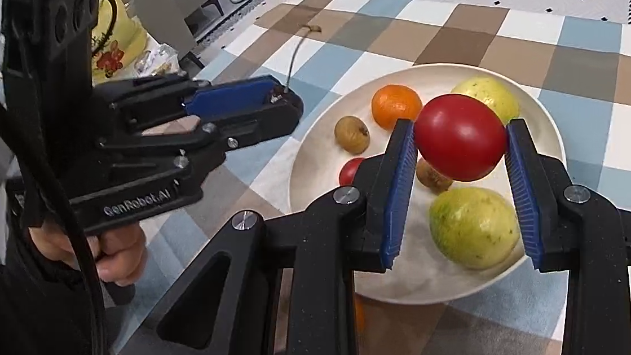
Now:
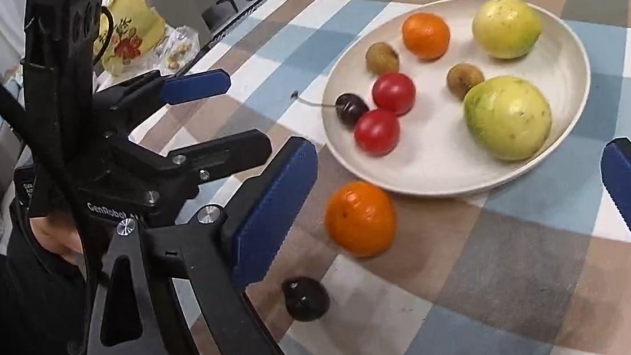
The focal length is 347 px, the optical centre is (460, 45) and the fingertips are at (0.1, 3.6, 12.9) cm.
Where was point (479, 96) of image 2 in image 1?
[444, 212]
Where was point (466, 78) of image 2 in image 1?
[435, 176]
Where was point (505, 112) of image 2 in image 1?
[471, 233]
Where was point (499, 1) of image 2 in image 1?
[476, 82]
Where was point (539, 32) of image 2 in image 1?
[516, 119]
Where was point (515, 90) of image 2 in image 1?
[483, 208]
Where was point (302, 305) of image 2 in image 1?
out of view
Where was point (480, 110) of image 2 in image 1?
[445, 228]
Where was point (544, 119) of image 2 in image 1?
[512, 237]
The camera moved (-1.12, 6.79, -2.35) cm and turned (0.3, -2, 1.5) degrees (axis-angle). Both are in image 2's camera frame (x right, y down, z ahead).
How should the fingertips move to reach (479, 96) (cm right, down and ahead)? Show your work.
Match in image 1: (444, 212)
Lens distortion: too large to triangulate
Estimated depth: about 20.9 cm
Right of the camera = (x - centre x) * depth / focal length = (479 - 460) * 20.9 / 347 = 1.1 cm
Down from the camera = (y - centre y) * depth / focal length = (96 - 45) * 20.9 / 347 = 3.1 cm
Offset = (right, down, depth) - fingertips = (1.1, 3.1, 20.9) - (0.1, 3.6, 12.9) = (1.0, -0.5, 8.0) cm
Between the fingers? no
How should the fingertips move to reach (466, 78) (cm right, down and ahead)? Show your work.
Match in image 1: (435, 176)
Lens distortion: small
Without the rotation = (435, 176) rotated by (-0.3, 2, -1.5) degrees = (451, 178)
Shift in y = 178 - 78 = 100 px
Pixels from centre = 178 - 45 = 133 px
Depth = (focal length * move down - pixels from centre * move ahead) / shift = (347 * 6.79 - 133 * (-2.35)) / 100 = (2356.13 - (-312.55)) / 100 = 2668.68 / 100 = 26.7 cm
Right of the camera = (x - centre x) * depth / focal length = (466 - 460) * 26.7 / 347 = 0.5 cm
Down from the camera = (y - centre y) * depth / focal length = (78 - 45) * 26.7 / 347 = 2.5 cm
Offset = (right, down, depth) - fingertips = (0.5, 2.5, 26.7) - (0.1, 3.6, 12.9) = (0.4, -1.1, 13.8) cm
Between the fingers? no
